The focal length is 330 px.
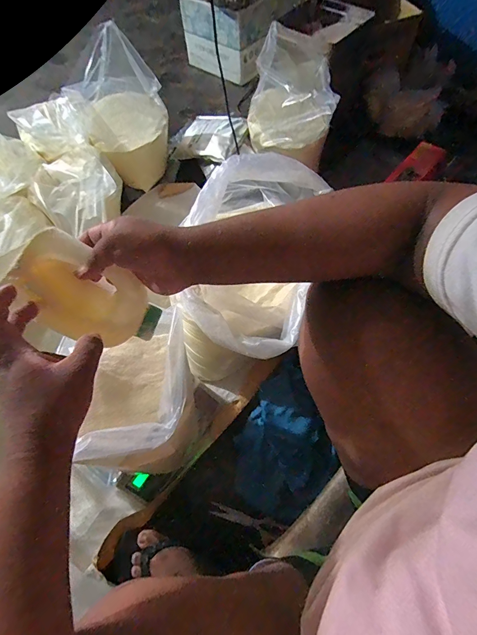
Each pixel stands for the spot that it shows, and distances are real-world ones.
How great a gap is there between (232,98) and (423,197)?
1.354 metres

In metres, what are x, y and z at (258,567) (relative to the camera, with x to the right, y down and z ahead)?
(0.025, 0.317, 0.422)

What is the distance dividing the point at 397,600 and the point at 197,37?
175.8cm

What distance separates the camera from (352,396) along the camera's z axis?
14.87 inches

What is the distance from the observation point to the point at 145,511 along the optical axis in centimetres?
70.3

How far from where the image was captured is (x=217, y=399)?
78.7cm

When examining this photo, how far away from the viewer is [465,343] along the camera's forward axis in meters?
0.309

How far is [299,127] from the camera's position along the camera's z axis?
96.6cm

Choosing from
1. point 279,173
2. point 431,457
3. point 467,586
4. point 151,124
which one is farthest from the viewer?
point 151,124

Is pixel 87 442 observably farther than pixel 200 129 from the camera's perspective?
No

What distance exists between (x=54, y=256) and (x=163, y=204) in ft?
2.721

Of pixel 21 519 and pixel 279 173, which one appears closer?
pixel 21 519

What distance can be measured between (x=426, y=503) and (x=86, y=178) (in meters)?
1.009

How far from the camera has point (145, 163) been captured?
1.101m

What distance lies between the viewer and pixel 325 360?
1.259ft

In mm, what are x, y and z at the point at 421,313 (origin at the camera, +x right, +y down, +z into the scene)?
(180, -4, 326)

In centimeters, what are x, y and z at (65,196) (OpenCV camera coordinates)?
(-45.6, -31.8, 87.4)

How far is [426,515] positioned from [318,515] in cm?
30.1

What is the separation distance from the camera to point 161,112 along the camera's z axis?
1054mm

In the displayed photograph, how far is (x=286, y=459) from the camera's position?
72.6cm

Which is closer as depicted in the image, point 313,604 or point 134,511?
point 313,604

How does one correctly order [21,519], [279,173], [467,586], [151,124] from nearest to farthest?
1. [467,586]
2. [21,519]
3. [279,173]
4. [151,124]

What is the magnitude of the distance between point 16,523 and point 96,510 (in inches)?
22.63
